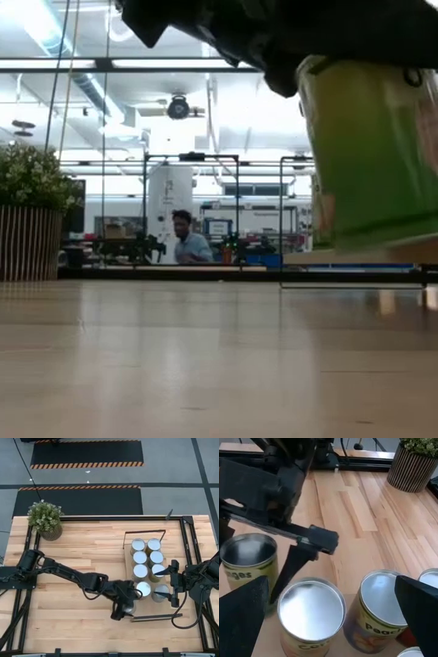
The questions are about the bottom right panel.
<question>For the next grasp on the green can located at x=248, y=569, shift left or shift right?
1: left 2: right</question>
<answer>1</answer>
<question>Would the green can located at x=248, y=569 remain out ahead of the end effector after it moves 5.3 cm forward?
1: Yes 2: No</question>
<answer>1</answer>
